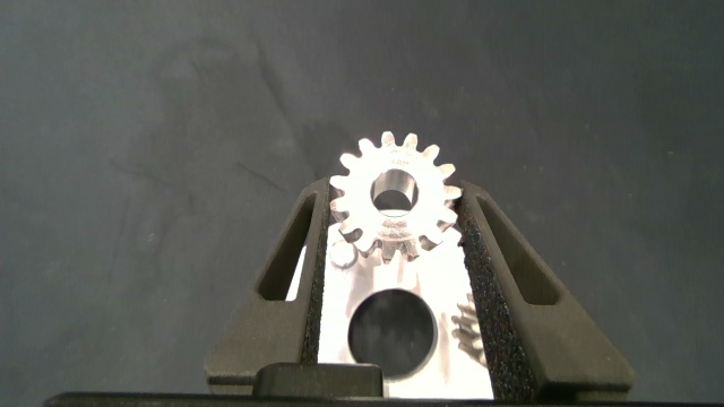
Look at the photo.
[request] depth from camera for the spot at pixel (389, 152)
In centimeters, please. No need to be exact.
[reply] 12 centimeters from the camera.
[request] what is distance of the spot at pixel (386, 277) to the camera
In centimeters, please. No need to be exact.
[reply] It's roughly 21 centimeters from the lens.
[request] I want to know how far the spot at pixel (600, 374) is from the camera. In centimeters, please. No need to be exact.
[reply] About 6 centimeters from the camera.
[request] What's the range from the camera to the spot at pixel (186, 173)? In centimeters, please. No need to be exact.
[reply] It's 21 centimeters away.
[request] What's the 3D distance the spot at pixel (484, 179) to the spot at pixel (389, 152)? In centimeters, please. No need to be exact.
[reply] Roughly 14 centimeters.
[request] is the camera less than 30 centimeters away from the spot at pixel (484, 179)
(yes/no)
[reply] Yes
